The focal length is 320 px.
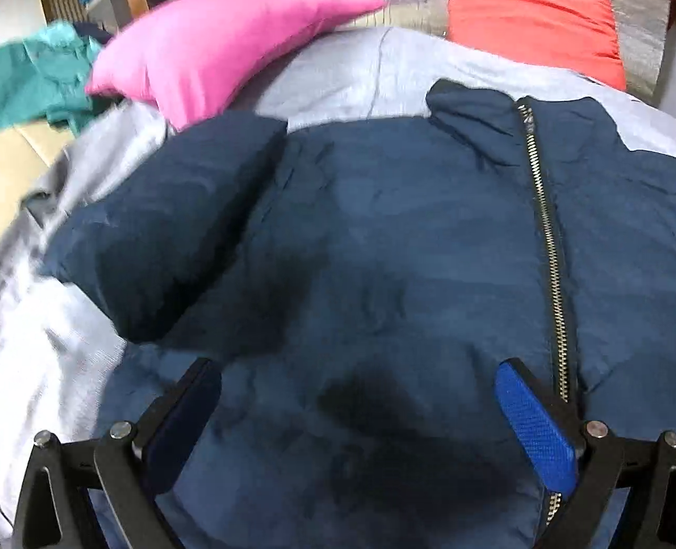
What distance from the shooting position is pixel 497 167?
198 millimetres

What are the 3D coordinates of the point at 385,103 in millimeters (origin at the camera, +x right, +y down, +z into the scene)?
(56, -209, 353)

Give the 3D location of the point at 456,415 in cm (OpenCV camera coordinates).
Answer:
(4.8, 5.8, 11.7)

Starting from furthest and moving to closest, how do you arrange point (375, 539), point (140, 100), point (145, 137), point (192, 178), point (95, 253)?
1. point (145, 137)
2. point (140, 100)
3. point (192, 178)
4. point (95, 253)
5. point (375, 539)

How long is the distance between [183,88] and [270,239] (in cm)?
24.7

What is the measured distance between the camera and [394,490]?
10.2cm

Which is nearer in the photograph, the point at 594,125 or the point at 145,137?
the point at 594,125

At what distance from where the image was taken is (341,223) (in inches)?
7.83

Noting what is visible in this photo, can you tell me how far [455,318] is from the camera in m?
0.145

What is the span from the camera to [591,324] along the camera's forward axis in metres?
0.121

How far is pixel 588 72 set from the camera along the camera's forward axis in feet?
1.252

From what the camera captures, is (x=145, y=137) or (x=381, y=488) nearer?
(x=381, y=488)

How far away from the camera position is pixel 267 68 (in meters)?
0.396

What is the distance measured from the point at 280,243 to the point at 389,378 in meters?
0.104

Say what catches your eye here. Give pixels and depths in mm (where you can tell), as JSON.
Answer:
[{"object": "teal garment", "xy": [28, 77]}, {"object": "grey sheet", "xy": [38, 344]}, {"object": "pink pillow", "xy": [221, 48], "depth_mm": 290}, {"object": "orange cushion", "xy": [530, 9]}, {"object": "navy jacket", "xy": [410, 250], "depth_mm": 175}]

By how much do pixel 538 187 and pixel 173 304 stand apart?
9.28 inches

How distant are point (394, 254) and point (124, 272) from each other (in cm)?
14.2

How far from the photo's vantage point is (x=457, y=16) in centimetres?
46.8
